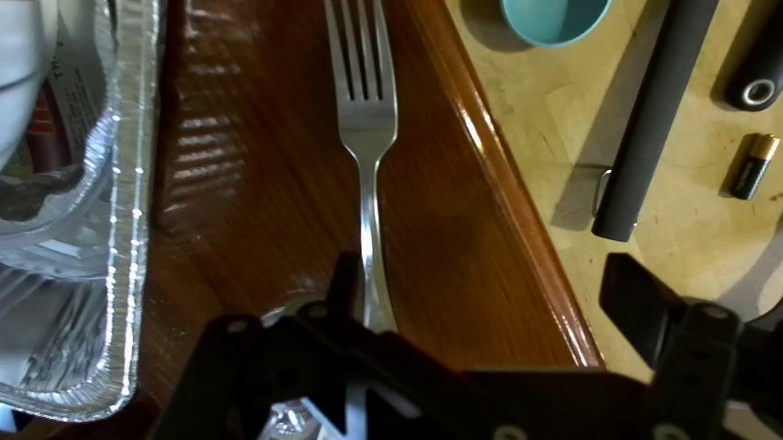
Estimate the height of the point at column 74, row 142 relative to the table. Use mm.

approximately 15 millimeters

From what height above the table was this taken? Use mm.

approximately 206 millimeters

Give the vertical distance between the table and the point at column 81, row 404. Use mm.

approximately 66 millimeters

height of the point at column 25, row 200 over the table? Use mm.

approximately 30 millimeters

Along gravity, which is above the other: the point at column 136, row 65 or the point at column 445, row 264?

the point at column 136, row 65

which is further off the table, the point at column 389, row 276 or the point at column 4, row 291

the point at column 4, row 291

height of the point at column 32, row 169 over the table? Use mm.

approximately 16 millimeters

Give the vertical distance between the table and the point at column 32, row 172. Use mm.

approximately 16 millimeters

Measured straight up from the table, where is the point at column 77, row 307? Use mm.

approximately 24 millimeters

